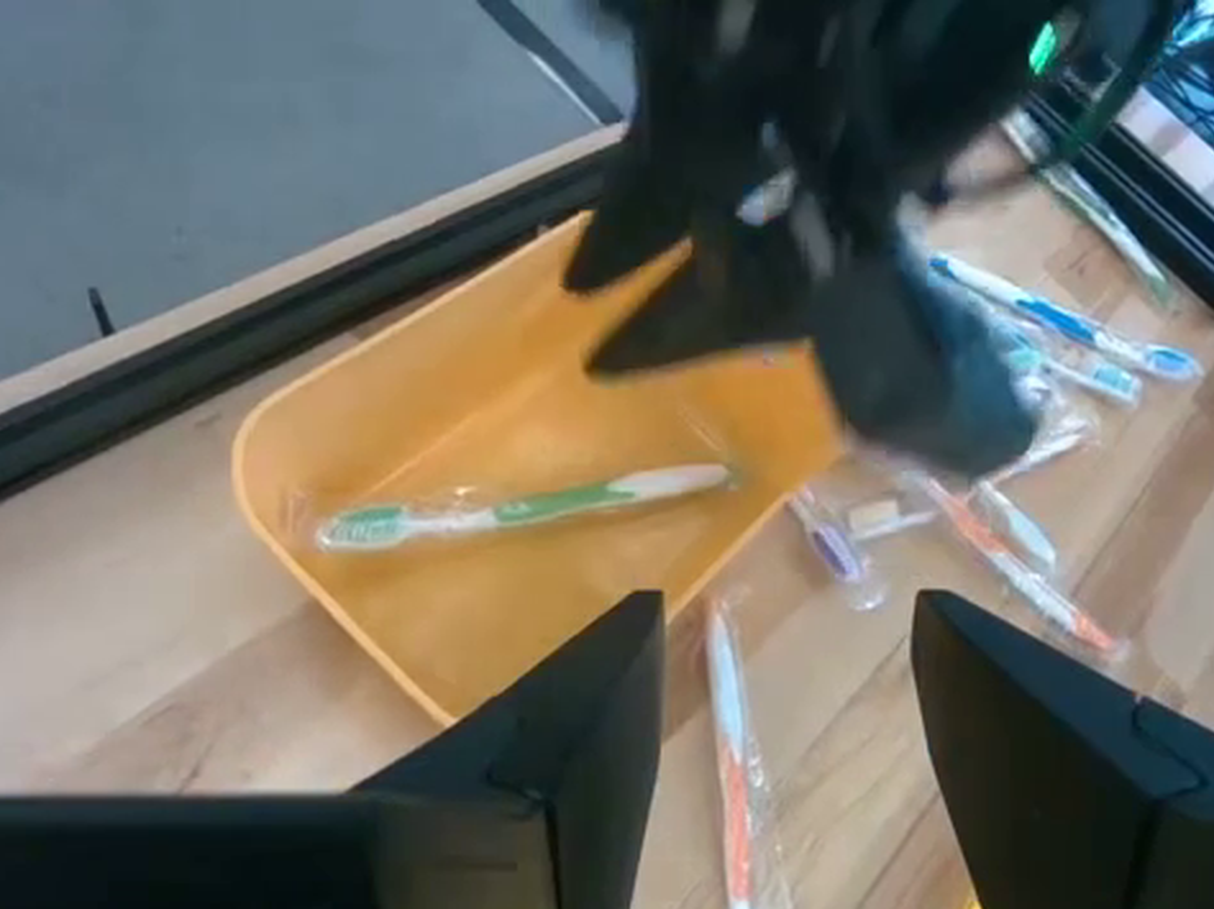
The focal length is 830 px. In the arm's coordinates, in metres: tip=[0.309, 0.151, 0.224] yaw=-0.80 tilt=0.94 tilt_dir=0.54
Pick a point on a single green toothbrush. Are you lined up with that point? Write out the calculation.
Single green toothbrush: pixel (531, 503)
Spot straight below the gripper: (563, 844)
Gap right in the image ≈ -0.029 m
Gap up in the image ≈ 0.128 m
Image right, in the arm's axes = (cos(yaw), sin(yaw)) = (cos(-0.80), sin(-0.80)) = (0.697, -0.717)
Image up, in the arm's axes = (-sin(yaw), cos(yaw)) = (0.717, 0.697)
Move = gap right × image right + gap up × image up = -0.029 × (0.697, -0.717) + 0.128 × (0.717, 0.697) = (0.072, 0.110) m
Goal = tip + move = (0.309, 0.151) + (0.072, 0.110) = (0.381, 0.261) m
Distance to move = √(0.072² + 0.110²) = 0.131 m
Lined up (within 0.02 m)? 0.131 ≥ 0.02, so no
